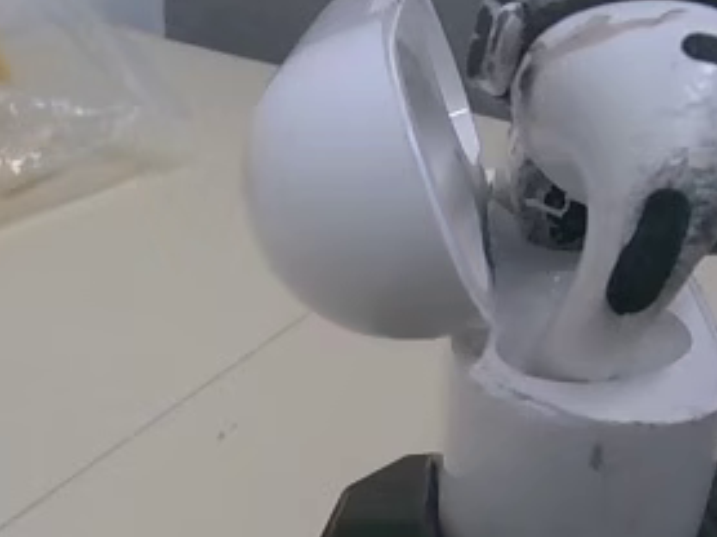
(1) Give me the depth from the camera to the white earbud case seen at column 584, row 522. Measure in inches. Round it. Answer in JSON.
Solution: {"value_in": 3}
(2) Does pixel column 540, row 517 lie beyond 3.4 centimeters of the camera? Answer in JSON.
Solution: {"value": true}
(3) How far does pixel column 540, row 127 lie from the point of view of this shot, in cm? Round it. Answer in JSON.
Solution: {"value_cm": 7}
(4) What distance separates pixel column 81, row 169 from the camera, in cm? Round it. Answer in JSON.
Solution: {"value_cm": 53}
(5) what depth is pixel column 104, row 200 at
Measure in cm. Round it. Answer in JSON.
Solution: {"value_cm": 50}
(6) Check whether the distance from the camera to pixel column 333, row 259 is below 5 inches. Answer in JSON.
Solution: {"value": true}
